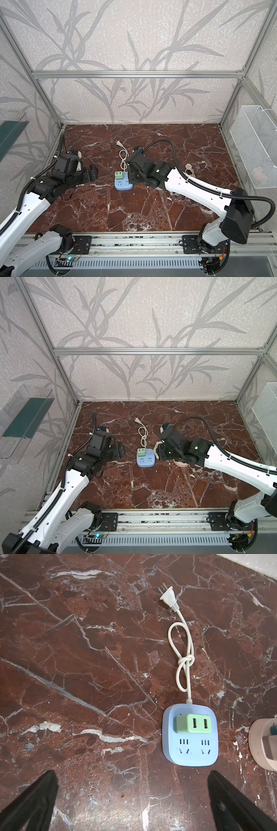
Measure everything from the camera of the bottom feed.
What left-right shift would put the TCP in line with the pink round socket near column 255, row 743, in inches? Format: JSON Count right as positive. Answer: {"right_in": 9.9}
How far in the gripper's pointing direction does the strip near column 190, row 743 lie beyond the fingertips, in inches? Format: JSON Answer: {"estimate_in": 5.5}
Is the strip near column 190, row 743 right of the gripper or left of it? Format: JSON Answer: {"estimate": "right"}
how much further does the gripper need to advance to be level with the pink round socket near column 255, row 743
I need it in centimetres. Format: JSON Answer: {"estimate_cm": 17.5}
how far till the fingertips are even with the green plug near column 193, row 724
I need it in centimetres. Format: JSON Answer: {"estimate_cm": 12.1}
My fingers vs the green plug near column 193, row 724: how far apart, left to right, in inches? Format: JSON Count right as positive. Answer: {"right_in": 3.5}
